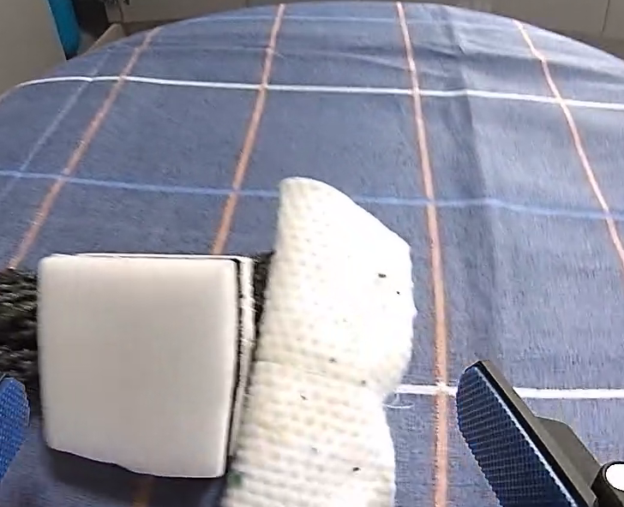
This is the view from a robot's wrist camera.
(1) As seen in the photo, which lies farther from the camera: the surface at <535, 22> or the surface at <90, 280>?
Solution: The surface at <535, 22>.
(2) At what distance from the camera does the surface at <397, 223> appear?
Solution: Approximately 229 millimeters.
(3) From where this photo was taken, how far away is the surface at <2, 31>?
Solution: Approximately 1036 millimeters.
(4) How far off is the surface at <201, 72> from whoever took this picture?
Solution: Approximately 315 millimeters.
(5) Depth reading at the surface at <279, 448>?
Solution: Approximately 137 millimeters.
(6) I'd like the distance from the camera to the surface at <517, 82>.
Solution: Approximately 299 millimeters.
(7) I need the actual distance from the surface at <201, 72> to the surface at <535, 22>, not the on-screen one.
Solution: Approximately 1628 millimeters.
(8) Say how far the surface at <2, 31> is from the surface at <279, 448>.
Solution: Approximately 1299 millimeters.
